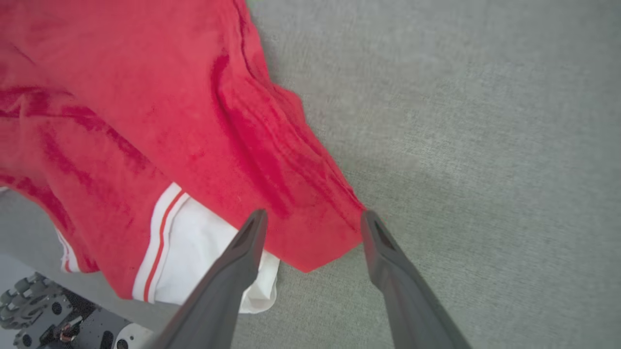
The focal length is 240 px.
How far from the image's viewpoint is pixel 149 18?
0.183 metres

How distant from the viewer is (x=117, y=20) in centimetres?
18.5

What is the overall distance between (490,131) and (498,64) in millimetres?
49

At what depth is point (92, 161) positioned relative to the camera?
0.593 feet

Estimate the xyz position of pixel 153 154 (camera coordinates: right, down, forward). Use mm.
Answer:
(-111, -14, 169)

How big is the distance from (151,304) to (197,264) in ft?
0.226

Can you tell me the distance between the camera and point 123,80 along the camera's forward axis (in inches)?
6.93

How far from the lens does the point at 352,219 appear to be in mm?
156

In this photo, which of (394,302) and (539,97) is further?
(539,97)

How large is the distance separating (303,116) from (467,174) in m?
0.117

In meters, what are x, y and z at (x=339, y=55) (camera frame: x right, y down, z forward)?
(0.021, -0.084, 0.171)

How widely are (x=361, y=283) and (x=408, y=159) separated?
0.091m

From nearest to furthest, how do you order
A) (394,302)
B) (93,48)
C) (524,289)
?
(394,302), (524,289), (93,48)

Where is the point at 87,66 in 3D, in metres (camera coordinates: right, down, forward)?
(-0.172, -0.083, 0.178)

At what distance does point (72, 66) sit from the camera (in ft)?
0.583

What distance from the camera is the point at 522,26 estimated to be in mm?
168

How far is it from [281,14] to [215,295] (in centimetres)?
18.9

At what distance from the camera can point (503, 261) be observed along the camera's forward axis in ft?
0.509

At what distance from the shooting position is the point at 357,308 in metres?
0.165

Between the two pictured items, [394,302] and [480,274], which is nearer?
[394,302]

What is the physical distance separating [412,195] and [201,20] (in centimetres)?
20.1

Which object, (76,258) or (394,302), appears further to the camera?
(76,258)

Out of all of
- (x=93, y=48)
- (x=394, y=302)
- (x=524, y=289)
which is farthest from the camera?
(x=93, y=48)
